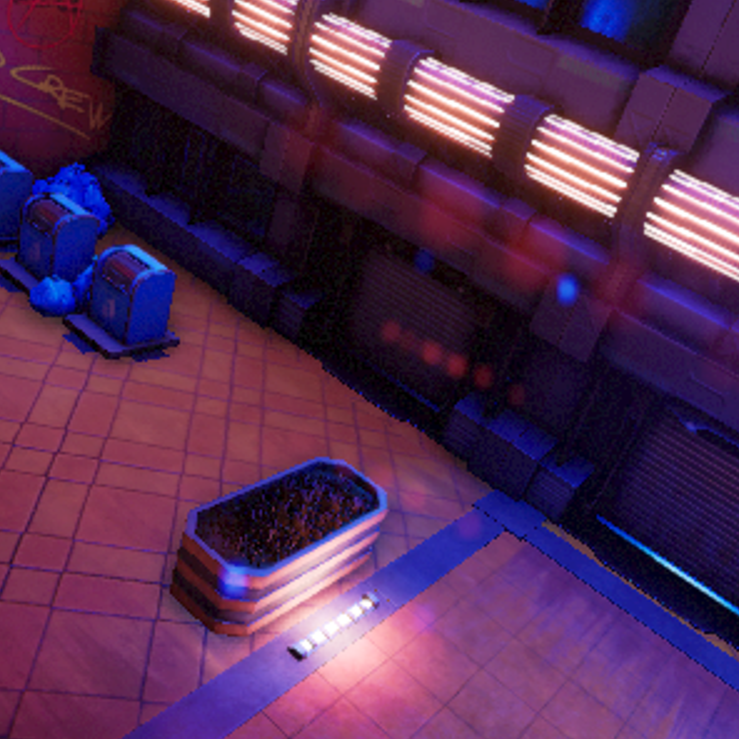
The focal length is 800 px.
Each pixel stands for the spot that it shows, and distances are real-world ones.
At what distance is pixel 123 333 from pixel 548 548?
6.29 meters

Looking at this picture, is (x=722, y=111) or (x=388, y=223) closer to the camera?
(x=722, y=111)

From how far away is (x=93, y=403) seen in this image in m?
9.92

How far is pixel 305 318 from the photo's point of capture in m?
12.7

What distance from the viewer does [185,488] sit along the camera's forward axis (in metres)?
9.02

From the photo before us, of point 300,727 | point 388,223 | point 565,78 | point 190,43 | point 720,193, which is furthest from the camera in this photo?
point 190,43

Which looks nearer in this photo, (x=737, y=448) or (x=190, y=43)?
(x=737, y=448)

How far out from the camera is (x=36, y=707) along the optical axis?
6.23 metres

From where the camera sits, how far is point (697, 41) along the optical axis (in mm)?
8760

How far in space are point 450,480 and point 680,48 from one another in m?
5.89

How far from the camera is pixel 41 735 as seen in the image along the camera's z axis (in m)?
6.04

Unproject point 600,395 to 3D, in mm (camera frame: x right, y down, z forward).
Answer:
(3015, 363, 10125)

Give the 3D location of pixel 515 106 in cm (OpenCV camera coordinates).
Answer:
(170, -296, 917)

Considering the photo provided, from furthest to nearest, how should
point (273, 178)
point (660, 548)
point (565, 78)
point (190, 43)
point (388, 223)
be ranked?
point (190, 43) > point (273, 178) > point (388, 223) > point (660, 548) > point (565, 78)

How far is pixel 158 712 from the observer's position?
647 cm

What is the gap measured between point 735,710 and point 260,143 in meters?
9.99

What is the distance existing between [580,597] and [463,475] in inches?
94.2

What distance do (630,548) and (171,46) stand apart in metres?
10.6

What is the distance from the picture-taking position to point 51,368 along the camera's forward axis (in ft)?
33.8

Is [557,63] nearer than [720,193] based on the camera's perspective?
No

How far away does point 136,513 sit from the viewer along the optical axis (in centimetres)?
844

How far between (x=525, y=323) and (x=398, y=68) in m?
3.52

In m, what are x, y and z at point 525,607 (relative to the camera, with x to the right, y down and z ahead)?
(1.81, 2.74, 8.86)
